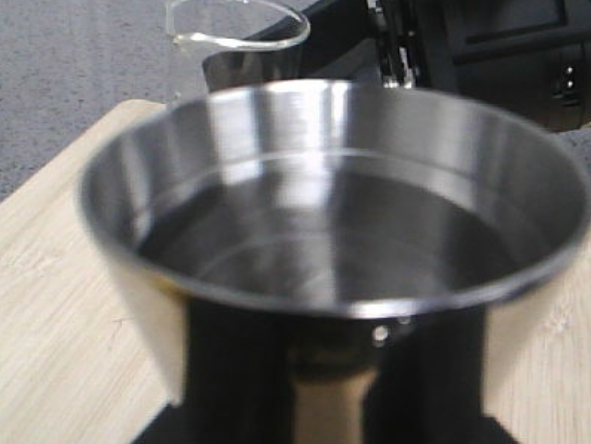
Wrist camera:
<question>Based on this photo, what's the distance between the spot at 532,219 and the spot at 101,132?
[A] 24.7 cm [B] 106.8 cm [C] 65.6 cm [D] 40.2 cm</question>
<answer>[A]</answer>
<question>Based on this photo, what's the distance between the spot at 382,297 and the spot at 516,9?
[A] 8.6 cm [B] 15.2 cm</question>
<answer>[B]</answer>
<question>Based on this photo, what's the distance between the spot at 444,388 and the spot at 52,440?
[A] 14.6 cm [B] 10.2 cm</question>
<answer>[A]</answer>
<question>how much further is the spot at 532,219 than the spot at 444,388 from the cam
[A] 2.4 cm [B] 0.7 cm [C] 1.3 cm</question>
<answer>[A]</answer>
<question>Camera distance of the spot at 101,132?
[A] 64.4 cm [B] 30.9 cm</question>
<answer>[B]</answer>
